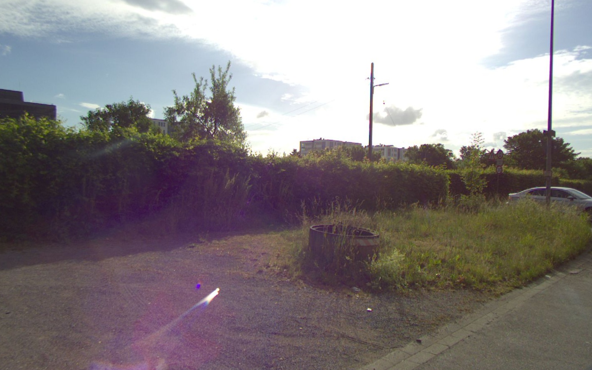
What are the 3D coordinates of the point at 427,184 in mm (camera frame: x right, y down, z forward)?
(6005, -22, 19619)

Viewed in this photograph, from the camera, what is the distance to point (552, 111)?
14.9 meters

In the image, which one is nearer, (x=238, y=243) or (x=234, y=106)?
(x=238, y=243)

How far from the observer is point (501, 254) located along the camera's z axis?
826 centimetres

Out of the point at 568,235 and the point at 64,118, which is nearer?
the point at 64,118

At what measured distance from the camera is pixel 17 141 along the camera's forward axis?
24.2ft

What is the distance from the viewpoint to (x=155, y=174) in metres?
9.66

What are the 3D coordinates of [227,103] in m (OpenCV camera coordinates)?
(-2.75, -3.14, 16.14)

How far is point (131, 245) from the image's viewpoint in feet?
23.3

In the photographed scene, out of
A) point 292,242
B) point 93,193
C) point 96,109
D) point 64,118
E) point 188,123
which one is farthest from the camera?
point 96,109

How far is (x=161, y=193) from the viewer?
10023mm

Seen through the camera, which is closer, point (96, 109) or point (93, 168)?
point (93, 168)

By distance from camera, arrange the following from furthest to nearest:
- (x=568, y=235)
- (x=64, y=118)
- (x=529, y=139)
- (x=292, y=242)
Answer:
(x=529, y=139) > (x=568, y=235) > (x=64, y=118) > (x=292, y=242)

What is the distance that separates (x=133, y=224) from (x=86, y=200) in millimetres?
1092

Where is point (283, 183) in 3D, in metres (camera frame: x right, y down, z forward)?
(-0.41, -0.04, 12.83)

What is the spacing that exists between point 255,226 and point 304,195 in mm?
3620

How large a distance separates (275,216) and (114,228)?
4.49m

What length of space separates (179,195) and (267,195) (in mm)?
2755

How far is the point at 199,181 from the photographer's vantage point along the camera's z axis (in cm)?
1024

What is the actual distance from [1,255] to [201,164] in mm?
5174

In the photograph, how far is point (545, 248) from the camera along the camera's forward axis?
8.80m

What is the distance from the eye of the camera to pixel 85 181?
8116 millimetres

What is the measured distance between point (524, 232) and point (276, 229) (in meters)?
6.49
